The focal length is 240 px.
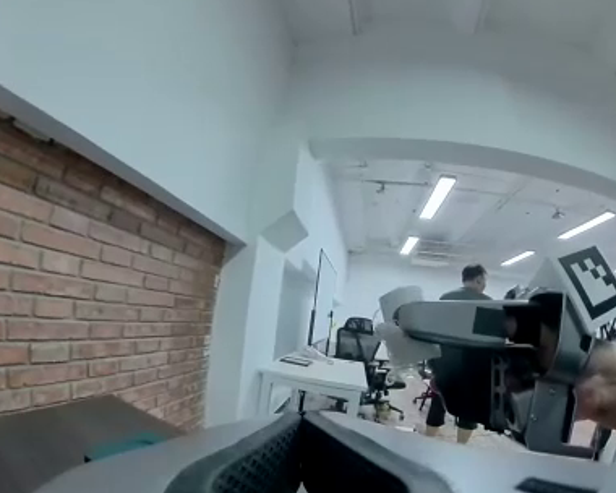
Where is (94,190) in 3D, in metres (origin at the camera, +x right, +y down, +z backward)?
(-0.612, -0.188, -0.581)

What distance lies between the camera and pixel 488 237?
465.0cm

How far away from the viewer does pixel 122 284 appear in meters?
0.671

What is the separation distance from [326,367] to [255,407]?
56.5 cm

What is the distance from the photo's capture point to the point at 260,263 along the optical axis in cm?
127.3

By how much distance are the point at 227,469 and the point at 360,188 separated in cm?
394.4

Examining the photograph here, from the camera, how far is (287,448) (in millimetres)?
78

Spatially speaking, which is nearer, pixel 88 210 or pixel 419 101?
pixel 88 210

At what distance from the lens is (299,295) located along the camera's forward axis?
2325mm

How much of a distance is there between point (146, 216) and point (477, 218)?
16.143 feet

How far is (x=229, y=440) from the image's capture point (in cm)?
6.7

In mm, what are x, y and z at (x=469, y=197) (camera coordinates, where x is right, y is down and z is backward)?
(2512, -847, -3524)

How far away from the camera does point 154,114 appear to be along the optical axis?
63.6cm

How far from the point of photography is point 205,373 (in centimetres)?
107.0

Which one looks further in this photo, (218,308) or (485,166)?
(485,166)

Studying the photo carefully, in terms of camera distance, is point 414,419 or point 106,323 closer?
point 106,323

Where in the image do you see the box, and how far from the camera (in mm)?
(127, 445), 280 mm

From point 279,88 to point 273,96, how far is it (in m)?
0.156
